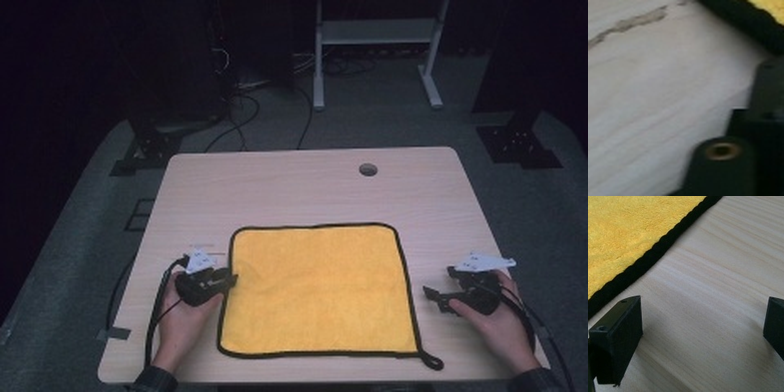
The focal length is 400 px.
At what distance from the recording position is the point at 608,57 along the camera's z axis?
136 mm

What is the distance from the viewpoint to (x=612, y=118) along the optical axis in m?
0.126

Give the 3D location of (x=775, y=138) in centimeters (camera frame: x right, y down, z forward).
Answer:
(1.6, 0.8, 7.2)

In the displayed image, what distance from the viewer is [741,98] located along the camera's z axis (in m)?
0.119

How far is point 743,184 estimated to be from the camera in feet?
0.204

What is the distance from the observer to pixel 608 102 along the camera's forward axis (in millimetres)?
128

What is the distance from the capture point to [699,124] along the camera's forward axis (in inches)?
4.69

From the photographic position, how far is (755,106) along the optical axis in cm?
7.6

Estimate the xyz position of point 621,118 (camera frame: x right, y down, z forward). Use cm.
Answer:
(-1.7, 0.6, 12.5)

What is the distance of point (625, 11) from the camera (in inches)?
5.62

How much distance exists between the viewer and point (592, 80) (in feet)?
0.437

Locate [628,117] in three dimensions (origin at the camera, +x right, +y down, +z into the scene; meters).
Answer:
(-0.015, 0.005, 0.125)
